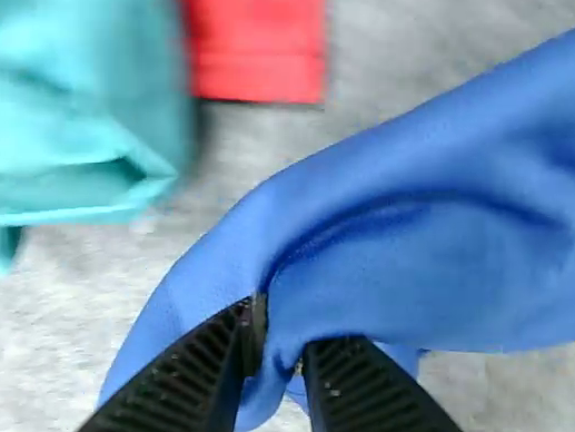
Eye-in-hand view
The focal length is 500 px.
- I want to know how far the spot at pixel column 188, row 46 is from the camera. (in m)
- approx. 0.192 m
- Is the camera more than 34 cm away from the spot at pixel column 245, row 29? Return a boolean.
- false
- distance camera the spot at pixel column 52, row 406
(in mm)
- approx. 259 mm
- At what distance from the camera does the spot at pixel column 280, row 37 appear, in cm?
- approx. 19.1 cm
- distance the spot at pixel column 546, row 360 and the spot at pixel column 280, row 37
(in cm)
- approx. 19.8 cm
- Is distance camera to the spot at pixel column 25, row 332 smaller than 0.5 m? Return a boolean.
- true
